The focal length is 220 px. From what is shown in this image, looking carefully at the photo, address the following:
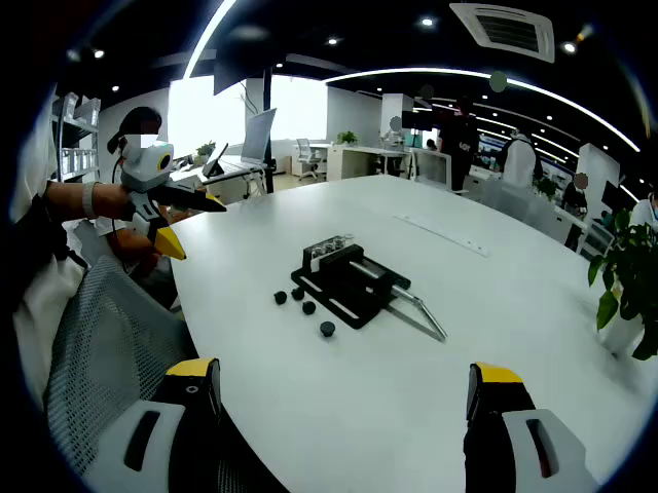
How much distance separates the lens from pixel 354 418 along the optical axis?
17.1 cm

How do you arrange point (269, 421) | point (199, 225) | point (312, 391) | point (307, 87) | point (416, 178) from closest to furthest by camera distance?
point (269, 421)
point (312, 391)
point (199, 225)
point (416, 178)
point (307, 87)

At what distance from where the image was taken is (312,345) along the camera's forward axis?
9.71 inches

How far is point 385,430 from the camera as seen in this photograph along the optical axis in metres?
0.158

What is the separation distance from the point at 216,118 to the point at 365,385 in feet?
14.772

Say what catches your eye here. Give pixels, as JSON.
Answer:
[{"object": "grey mesh chair", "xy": [113, 349]}]

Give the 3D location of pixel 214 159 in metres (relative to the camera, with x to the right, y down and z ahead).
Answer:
(-0.482, -0.391, 0.683)

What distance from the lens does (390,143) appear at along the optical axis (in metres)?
3.695

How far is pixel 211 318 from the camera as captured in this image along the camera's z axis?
0.265 m

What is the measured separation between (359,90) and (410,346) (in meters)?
6.285

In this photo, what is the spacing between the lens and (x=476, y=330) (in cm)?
26.4

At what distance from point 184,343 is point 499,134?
6862 mm

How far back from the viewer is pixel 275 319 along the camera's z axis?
0.910 ft

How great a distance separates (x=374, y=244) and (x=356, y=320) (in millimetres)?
226

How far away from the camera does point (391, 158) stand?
3.590m

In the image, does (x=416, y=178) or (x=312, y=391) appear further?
(x=416, y=178)

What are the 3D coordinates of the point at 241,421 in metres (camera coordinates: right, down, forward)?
(-0.096, 0.160, 0.156)

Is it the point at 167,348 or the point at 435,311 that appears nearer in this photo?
the point at 167,348
